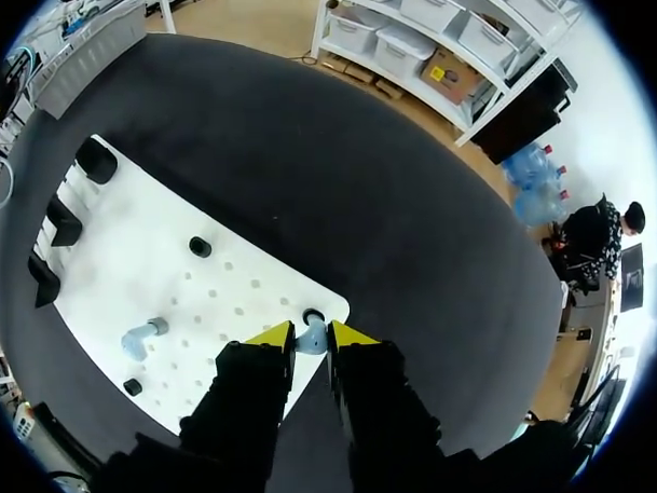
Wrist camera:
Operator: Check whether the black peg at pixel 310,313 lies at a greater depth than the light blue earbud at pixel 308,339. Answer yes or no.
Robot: yes
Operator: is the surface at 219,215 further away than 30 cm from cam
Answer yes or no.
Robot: no
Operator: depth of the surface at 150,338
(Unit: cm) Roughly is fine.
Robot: approximately 11 cm
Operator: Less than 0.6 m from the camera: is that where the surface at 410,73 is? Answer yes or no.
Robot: no
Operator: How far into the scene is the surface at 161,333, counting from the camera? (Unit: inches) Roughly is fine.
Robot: approximately 4 in
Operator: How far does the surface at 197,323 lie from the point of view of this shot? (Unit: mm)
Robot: approximately 119 mm
